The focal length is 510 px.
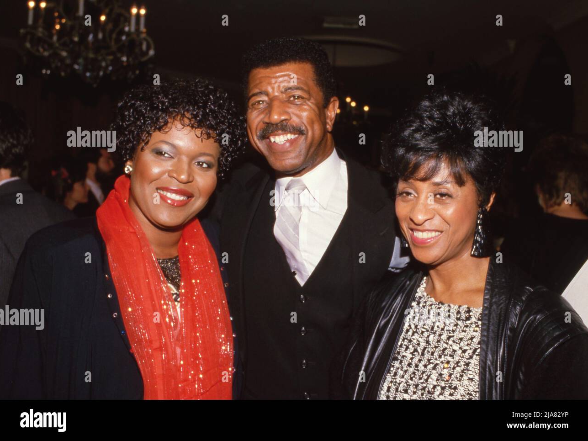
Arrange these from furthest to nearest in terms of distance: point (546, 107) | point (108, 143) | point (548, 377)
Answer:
1. point (546, 107)
2. point (108, 143)
3. point (548, 377)

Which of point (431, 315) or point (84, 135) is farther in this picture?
point (84, 135)

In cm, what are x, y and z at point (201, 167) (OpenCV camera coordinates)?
(-33, -19, 183)

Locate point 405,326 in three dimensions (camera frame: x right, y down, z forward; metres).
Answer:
(0.36, 0.34, 1.63)

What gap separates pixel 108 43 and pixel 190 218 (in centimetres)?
293

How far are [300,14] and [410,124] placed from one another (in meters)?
4.62

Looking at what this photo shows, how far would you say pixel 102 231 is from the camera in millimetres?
1800

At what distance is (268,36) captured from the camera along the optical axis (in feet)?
21.2

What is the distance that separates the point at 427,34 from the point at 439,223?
5.43 metres

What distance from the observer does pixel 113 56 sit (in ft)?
14.2

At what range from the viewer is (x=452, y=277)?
1.60 meters

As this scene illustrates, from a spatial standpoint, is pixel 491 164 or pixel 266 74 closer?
pixel 491 164

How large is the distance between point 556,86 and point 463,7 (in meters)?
1.48

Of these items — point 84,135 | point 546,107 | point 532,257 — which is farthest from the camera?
point 84,135

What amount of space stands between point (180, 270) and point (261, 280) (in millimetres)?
308

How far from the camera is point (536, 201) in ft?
8.99

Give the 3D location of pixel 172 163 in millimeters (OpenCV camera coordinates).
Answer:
(-422, -197, 1771)

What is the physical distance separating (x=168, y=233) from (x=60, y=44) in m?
3.07

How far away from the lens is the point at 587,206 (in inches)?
96.4

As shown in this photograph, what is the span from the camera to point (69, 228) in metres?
1.75

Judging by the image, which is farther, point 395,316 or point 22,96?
point 22,96

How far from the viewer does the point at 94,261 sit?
172 centimetres

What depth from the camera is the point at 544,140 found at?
257cm
